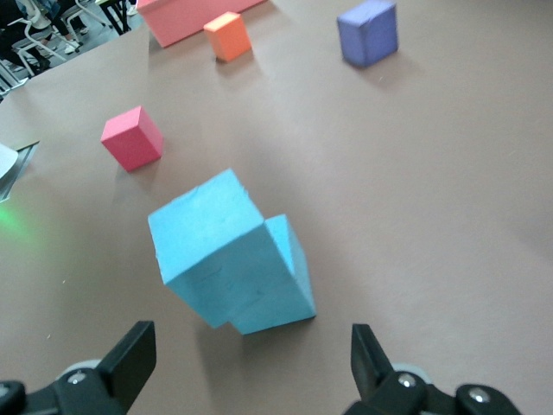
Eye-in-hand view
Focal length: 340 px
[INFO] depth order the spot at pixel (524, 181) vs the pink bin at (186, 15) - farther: pink bin at (186, 15)
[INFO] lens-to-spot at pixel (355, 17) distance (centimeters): 45.2
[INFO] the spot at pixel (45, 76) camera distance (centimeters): 107.9
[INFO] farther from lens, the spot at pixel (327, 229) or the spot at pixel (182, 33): spot at pixel (182, 33)
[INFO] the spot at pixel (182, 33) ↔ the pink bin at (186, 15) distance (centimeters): 4.4
